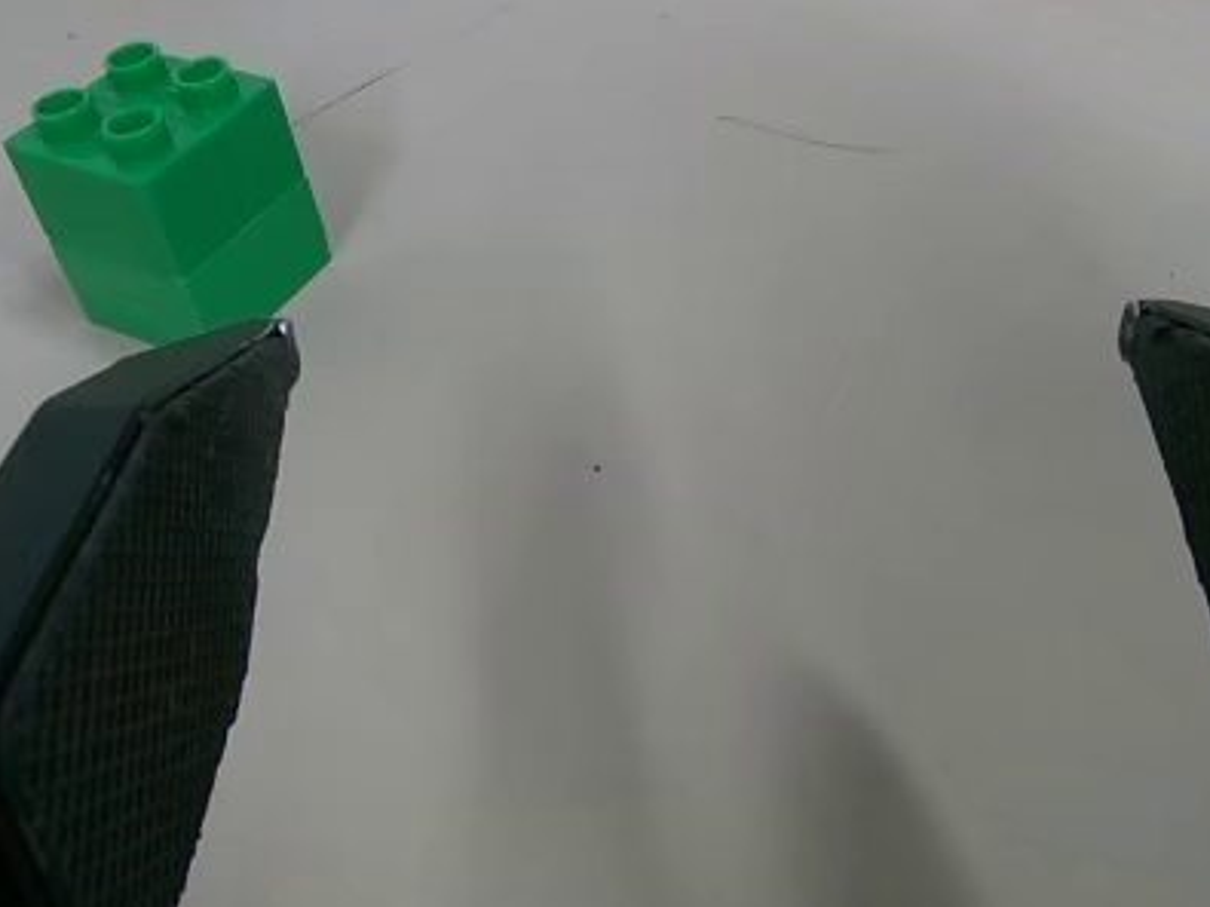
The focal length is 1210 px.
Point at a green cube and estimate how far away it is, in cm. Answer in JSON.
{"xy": [160, 173], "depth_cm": 17.7}
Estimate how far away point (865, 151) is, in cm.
22.9
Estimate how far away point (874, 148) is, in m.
0.229
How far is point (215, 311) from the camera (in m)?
0.193
